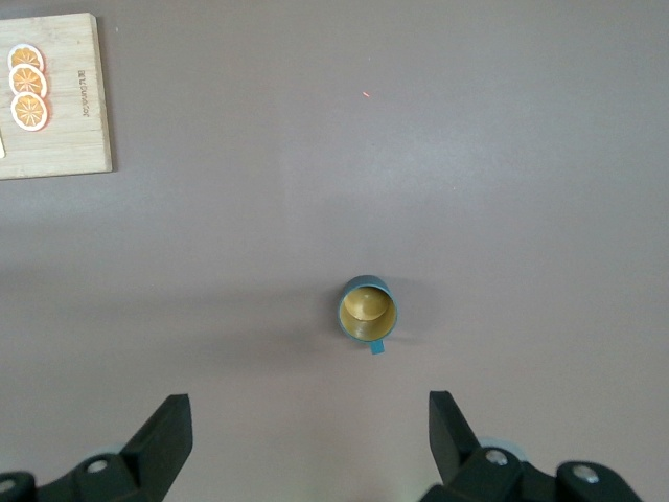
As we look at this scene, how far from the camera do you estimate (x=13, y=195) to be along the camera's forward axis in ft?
2.190

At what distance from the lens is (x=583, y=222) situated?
2.013ft

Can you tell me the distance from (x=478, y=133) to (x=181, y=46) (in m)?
0.477

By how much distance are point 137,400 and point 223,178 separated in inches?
16.15

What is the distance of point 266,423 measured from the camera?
68.3 cm

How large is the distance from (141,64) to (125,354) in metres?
0.475

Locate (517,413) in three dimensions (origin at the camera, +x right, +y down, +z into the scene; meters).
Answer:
(0.294, 0.261, 0.652)

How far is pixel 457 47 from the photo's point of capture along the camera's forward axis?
0.598 metres

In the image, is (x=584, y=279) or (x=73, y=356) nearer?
(x=584, y=279)

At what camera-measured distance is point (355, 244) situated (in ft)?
2.102

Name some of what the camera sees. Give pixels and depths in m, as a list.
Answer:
- cup (366, 310): 0.645 m

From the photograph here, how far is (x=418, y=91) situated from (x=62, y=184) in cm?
59.2

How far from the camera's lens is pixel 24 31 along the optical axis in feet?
2.042

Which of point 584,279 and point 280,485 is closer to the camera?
point 584,279

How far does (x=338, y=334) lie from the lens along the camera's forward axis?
0.659 m

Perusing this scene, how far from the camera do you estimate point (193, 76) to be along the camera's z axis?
62.8 cm

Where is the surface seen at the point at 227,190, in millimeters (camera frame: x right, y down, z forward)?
(-175, -98, 644)

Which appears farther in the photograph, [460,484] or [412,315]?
[412,315]
